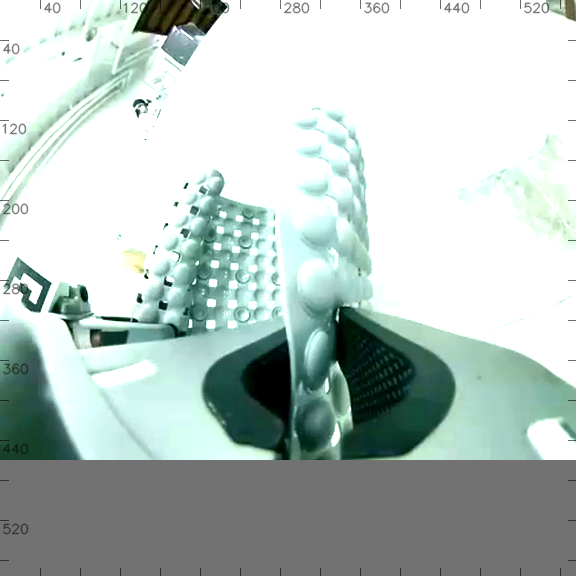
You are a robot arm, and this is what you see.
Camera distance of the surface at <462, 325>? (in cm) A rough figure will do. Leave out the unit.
28
